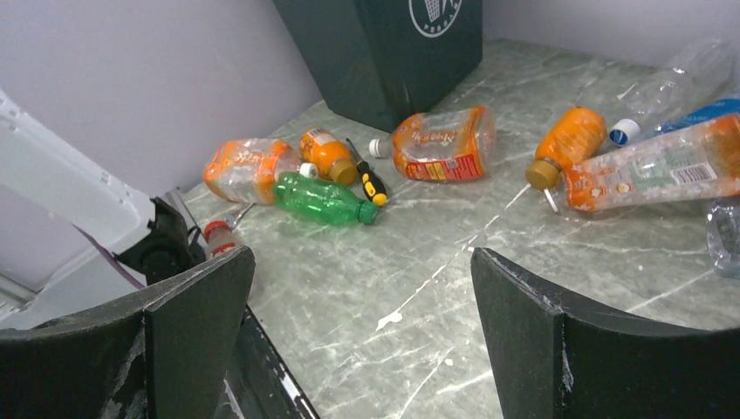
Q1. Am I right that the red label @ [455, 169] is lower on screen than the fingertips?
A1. no

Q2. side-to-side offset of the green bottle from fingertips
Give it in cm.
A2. left by 8 cm

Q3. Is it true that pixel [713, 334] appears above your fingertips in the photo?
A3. no

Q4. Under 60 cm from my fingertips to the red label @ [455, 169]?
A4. yes

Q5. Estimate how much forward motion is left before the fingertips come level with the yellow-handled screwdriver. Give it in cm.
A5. approx. 30 cm

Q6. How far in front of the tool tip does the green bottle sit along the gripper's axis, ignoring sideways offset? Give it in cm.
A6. approx. 28 cm

